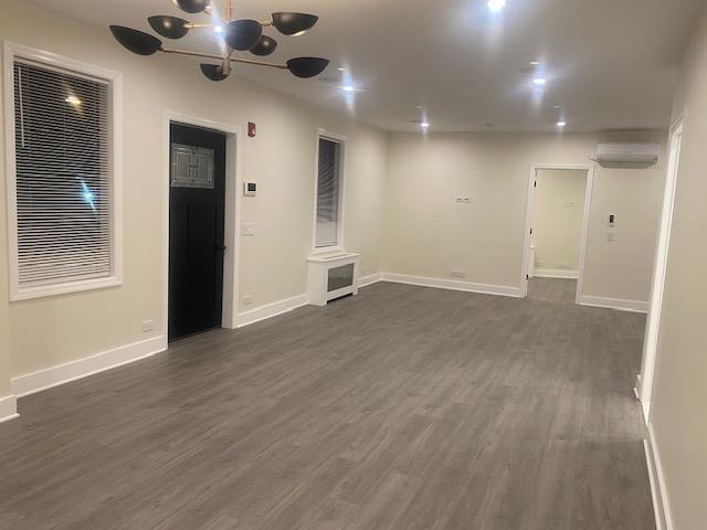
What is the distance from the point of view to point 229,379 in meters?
4.16

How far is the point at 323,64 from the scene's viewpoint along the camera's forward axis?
2.92 m

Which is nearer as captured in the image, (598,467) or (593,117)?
(598,467)

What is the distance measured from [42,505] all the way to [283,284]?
4.26 metres

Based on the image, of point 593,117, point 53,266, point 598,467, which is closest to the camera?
point 598,467

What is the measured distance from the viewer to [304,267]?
6.98 m

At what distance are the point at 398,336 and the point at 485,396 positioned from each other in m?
1.78

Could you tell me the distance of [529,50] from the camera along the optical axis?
3953mm

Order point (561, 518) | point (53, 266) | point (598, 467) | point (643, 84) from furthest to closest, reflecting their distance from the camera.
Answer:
point (643, 84) → point (53, 266) → point (598, 467) → point (561, 518)

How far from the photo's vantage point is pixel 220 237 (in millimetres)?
5551

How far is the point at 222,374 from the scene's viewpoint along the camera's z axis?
167 inches

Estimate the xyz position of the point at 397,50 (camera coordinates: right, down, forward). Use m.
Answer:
(0.35, -1.71, 4.15)

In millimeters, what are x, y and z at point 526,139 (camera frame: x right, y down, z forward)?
(2764, -2005, 8312)

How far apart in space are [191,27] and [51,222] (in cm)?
208

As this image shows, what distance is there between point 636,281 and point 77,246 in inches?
291

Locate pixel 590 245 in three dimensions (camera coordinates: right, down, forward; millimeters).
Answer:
(3634, -296, 7973)

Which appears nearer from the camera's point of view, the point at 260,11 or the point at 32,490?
the point at 32,490

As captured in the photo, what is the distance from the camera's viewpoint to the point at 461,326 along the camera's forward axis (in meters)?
6.33

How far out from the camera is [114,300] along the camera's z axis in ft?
14.0

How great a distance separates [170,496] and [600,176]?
745 cm

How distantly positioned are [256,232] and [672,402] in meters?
4.43

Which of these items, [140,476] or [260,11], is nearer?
[140,476]

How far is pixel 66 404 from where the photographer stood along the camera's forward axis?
11.6 feet
